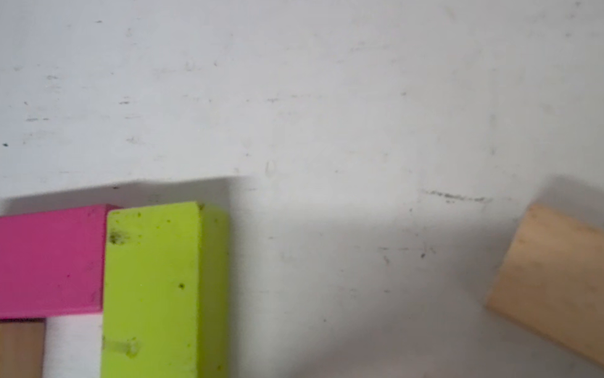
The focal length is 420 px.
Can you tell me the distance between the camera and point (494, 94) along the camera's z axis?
11.0cm

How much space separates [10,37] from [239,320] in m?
0.13

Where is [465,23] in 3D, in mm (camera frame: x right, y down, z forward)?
(47, -43, 118)

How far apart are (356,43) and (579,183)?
7.2 cm

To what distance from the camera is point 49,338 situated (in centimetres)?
14.0

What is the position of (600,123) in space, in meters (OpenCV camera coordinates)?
(0.076, -0.016, 0.099)

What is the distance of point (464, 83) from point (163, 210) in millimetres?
88

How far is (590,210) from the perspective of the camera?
0.09m

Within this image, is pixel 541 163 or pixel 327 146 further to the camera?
pixel 327 146

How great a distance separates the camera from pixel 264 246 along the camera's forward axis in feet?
0.40

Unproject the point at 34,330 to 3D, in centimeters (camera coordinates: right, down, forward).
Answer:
(-8.1, 4.2, 13.8)

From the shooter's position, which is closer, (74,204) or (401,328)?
(401,328)

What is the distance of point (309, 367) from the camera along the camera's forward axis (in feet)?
0.36

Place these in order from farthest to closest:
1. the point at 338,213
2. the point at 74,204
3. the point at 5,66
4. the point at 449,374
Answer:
the point at 5,66, the point at 74,204, the point at 338,213, the point at 449,374

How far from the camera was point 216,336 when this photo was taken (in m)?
0.11

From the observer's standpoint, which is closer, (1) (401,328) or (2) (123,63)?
(1) (401,328)

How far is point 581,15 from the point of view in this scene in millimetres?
108

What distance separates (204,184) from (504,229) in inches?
3.46

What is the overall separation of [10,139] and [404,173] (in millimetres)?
139

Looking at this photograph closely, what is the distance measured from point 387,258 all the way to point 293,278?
0.03 m

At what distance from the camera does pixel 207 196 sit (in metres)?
0.13

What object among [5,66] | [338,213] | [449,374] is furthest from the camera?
[5,66]

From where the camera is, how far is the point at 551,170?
0.328ft
